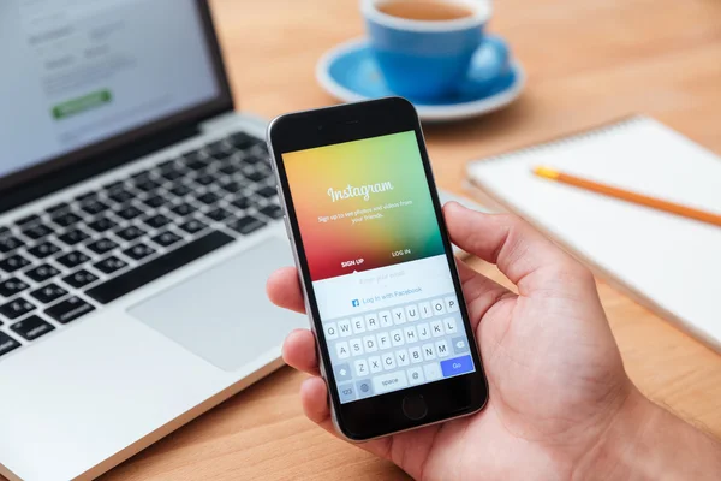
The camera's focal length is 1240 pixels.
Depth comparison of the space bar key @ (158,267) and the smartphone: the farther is the space bar key.
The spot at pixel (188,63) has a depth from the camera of 29.2 inches.
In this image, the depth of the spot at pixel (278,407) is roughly 22.5 inches.
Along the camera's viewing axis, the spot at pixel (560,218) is 26.5 inches out.
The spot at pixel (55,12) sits 26.9 inches from the camera.
